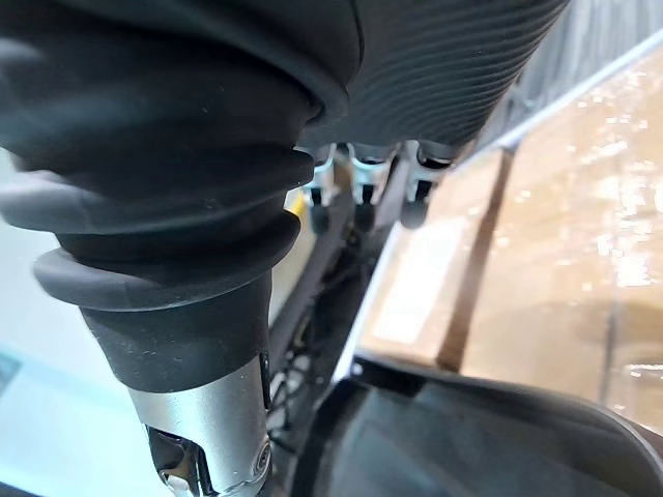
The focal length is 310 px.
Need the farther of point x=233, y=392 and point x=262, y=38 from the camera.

point x=233, y=392

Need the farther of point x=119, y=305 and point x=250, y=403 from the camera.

point x=250, y=403

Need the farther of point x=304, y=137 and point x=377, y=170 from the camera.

point x=377, y=170

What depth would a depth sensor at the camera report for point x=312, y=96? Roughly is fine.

around 61 millimetres

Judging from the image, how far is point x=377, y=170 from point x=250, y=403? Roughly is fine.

around 107 millimetres

